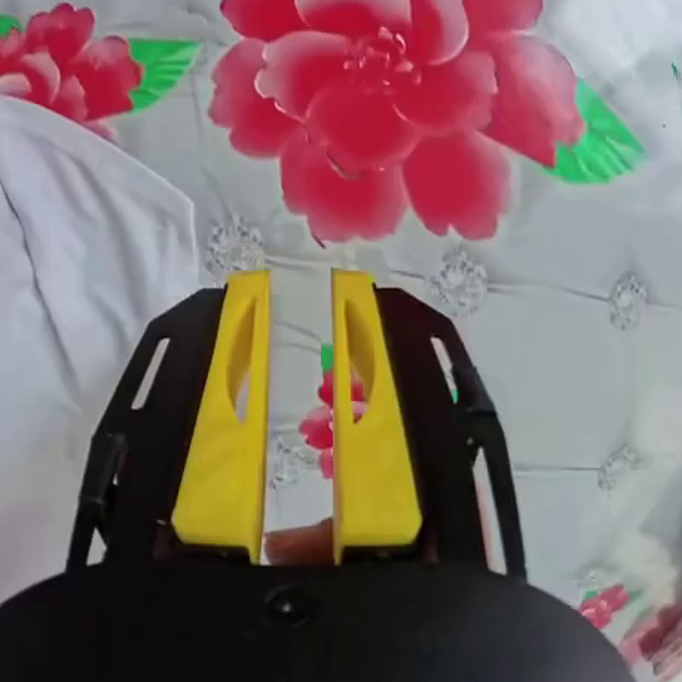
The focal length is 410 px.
Point 580,412 is at a depth of 23.9 centimeters.
Of point 596,439 and the big red flower located at 385,83, the camera is closer to the big red flower located at 385,83.
The nearer to the camera, of point 318,216 and point 599,401, is point 318,216.
Measured from the camera, point 546,321 is 22.3 centimeters away.
The depth at point 338,177 is 19.1 centimeters.
The depth at point 593,393 is 23.8 centimeters.
The actual distance between point 599,401 and the big red flower located at 385,83 is close to 22.6 centimeters.
From point 546,321 to point 318,216 it is 14.0 centimeters.
